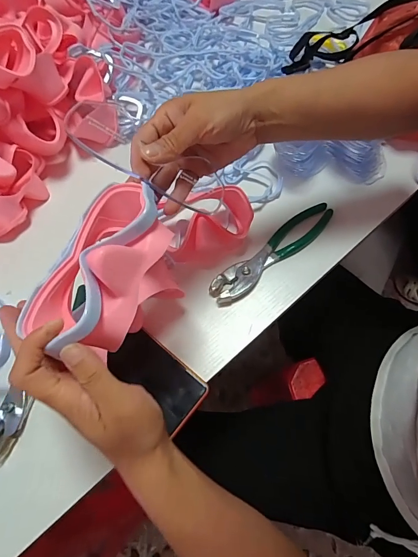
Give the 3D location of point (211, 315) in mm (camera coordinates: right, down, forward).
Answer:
(4, 45, 428)

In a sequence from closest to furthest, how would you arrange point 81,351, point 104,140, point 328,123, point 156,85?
point 81,351 → point 328,123 → point 104,140 → point 156,85

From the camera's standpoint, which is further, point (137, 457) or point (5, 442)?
point (5, 442)

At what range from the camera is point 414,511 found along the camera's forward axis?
0.385 m

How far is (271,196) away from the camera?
48.6 centimetres

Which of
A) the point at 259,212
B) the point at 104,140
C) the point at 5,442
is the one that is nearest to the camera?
the point at 5,442

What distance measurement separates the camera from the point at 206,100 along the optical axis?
286 mm

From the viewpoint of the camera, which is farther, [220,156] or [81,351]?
[220,156]

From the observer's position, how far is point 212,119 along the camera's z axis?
0.279m

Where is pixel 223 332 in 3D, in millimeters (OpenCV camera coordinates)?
(18, 64, 418)

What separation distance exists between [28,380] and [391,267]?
4.075 ft

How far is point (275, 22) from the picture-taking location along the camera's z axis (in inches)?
26.41

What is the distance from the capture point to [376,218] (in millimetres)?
461

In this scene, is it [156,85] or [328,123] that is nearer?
[328,123]

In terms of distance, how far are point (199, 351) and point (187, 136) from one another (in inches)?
9.41

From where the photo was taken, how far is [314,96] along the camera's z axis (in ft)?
0.991

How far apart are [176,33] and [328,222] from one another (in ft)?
1.563

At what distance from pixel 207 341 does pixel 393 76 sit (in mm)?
330

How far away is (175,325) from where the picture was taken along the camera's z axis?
42.3 cm

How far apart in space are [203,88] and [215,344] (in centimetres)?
45.8

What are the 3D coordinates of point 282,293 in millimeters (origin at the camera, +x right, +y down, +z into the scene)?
(93, 19, 428)

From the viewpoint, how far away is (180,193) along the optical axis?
312 millimetres

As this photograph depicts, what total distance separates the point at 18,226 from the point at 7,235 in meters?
0.018
